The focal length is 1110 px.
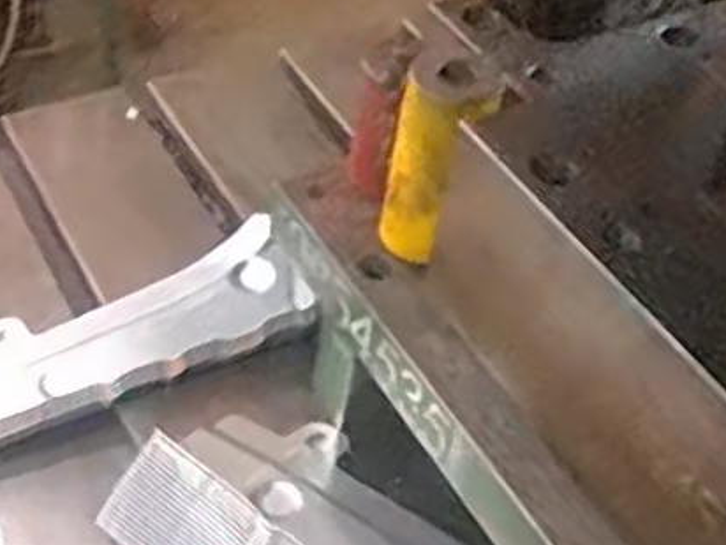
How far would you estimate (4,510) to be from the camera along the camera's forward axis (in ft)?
2.339

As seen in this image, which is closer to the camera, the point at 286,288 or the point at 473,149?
the point at 473,149

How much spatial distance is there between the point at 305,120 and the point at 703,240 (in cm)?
64.4

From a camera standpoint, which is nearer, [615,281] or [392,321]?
[615,281]

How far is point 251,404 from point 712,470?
1.210 ft

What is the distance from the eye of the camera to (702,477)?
480 millimetres

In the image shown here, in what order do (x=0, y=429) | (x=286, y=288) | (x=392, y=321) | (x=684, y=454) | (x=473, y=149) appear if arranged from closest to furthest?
(x=684, y=454)
(x=473, y=149)
(x=392, y=321)
(x=0, y=429)
(x=286, y=288)

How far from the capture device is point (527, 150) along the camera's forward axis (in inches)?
21.60

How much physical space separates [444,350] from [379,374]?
0.154 feet

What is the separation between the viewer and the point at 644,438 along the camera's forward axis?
502 millimetres

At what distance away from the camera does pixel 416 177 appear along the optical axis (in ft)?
2.006

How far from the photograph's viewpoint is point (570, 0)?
2.135 ft

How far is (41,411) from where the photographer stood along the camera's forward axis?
28.68 inches

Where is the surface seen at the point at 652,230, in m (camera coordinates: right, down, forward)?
(0.127, -0.018, 0.504)

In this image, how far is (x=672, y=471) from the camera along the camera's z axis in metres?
0.490

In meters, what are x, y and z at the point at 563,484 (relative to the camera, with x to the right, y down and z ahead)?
(0.098, 0.104, 0.553)

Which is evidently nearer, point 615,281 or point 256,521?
point 615,281

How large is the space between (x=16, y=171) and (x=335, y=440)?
452 mm

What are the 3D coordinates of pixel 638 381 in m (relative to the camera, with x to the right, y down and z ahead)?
(0.120, 0.048, 0.500)

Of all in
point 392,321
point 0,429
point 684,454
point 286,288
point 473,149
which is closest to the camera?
point 684,454

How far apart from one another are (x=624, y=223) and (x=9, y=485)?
0.452 metres

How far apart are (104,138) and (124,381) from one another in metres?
0.316

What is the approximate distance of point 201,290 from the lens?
33.66 inches
